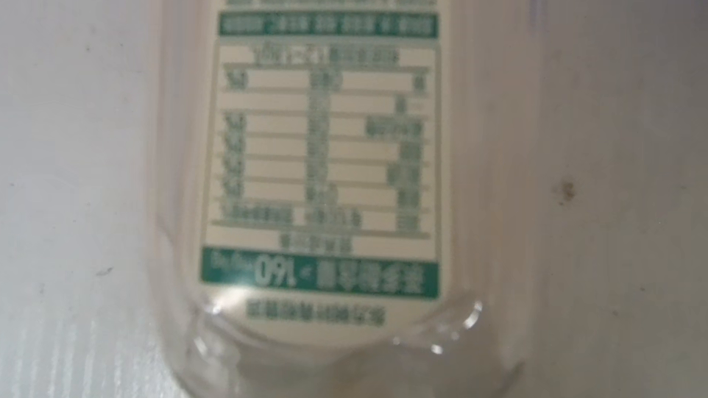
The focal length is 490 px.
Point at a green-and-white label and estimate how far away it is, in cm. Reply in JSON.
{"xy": [325, 214], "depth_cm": 6.7}
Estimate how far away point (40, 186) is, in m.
0.129
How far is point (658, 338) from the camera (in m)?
0.114
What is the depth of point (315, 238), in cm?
6.7
